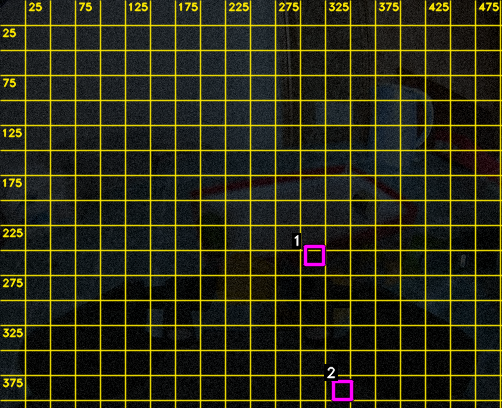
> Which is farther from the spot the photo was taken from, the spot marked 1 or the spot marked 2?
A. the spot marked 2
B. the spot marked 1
B
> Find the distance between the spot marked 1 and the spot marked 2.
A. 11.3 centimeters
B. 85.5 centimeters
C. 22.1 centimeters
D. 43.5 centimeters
C
